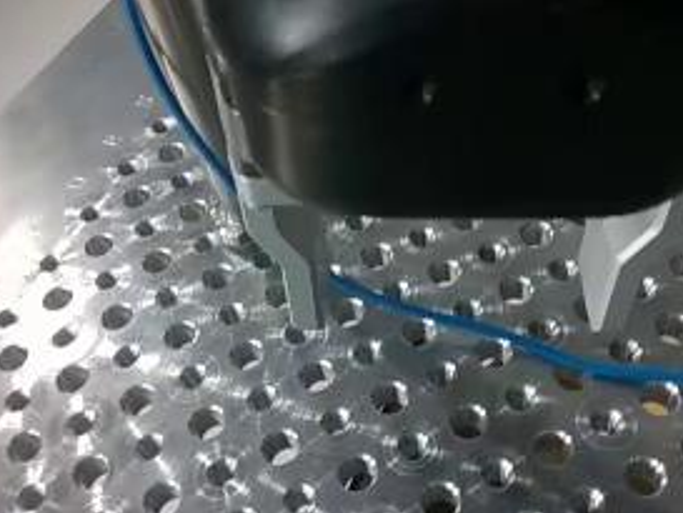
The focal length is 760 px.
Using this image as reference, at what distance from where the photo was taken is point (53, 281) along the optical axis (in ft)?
0.736

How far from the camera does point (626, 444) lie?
0.541 ft

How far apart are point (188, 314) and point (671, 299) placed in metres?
0.126

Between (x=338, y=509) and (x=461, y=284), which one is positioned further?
(x=461, y=284)

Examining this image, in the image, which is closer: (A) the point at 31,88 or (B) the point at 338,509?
(B) the point at 338,509

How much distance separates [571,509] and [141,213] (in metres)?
0.150

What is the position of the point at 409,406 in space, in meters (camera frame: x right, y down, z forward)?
(0.016, 0.036, 0.181)

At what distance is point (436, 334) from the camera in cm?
19.2

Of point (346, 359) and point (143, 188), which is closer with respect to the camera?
point (346, 359)

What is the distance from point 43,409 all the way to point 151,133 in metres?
0.101

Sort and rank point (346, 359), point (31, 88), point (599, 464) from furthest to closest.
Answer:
1. point (31, 88)
2. point (346, 359)
3. point (599, 464)

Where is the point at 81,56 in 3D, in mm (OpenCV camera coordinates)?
(-96, -74, 293)

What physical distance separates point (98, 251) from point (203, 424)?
7.0 cm

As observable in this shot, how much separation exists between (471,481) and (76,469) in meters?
0.094

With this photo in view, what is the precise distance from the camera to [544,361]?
181 mm

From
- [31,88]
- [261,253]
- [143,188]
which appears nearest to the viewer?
[261,253]

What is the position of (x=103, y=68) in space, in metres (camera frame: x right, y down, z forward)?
(-0.086, -0.068, 0.286)

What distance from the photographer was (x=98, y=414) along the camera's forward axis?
19.4 cm

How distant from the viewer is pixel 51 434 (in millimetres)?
193

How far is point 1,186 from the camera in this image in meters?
0.253

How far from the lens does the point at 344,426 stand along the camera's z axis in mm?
181

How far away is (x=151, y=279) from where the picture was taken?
0.219 m

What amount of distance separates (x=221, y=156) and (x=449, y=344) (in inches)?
2.96
